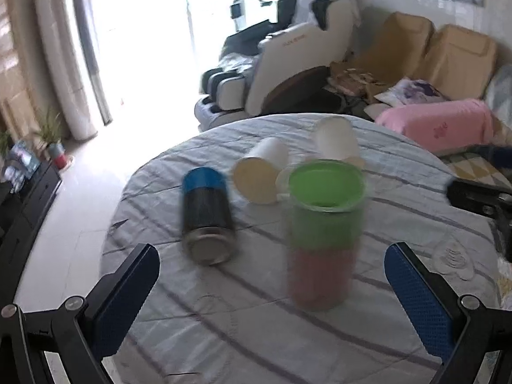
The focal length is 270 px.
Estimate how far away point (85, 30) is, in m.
1.89
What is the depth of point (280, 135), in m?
0.51
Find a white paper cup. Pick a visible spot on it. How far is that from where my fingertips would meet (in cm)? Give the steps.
Where the fingertips would meet: at (269, 237), depth ≈ 13.1 cm
White paper cup: at (333, 133), depth ≈ 39.8 cm
Forward = object depth − fingertip depth = 39.8 − 13.1 = 26.7 cm
Right of the fingertips ≈ 9.6 cm
Down from the fingertips ≈ -8.4 cm
Total distance = √(forward² + right² + down²) = √(26.7² + 9.6² + (-8.4)²) = 29.6 cm
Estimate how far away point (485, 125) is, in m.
0.92
